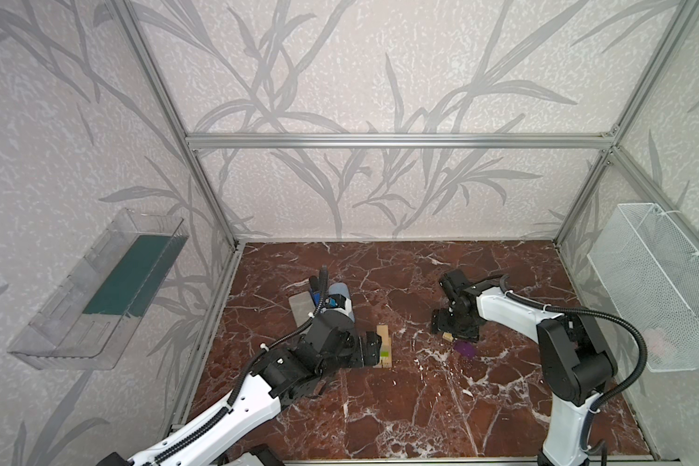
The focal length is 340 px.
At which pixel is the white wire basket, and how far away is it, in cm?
(665, 315), 80.3 cm
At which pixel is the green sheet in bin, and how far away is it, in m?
(130, 287), 0.639 m
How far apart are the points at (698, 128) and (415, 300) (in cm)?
78.0
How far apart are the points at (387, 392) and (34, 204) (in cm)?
79.5
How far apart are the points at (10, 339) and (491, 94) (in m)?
1.092
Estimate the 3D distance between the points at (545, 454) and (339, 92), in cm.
94.6
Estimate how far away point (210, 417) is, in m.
0.457
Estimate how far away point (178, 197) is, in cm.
97.4
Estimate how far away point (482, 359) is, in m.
0.955
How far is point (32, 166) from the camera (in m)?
0.563
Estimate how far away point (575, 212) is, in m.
1.159
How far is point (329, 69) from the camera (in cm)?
85.0
